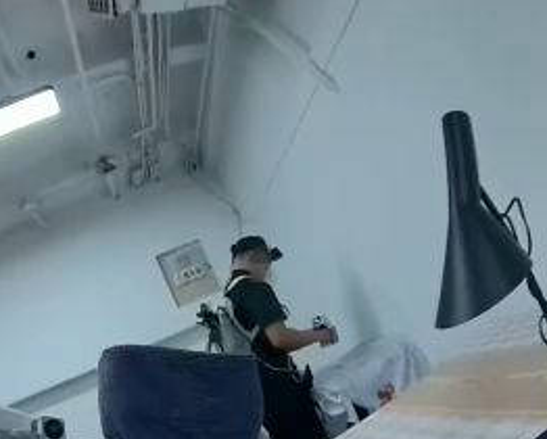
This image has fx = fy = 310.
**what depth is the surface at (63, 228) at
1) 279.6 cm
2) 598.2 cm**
1) 279.6 cm

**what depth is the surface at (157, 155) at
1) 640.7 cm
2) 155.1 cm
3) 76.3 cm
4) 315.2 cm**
4) 315.2 cm

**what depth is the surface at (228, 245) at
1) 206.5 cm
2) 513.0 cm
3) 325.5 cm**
3) 325.5 cm

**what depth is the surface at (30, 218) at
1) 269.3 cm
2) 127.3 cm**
1) 269.3 cm

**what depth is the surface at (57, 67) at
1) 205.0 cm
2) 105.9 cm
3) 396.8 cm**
1) 205.0 cm

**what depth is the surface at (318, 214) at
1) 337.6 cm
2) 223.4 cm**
2) 223.4 cm

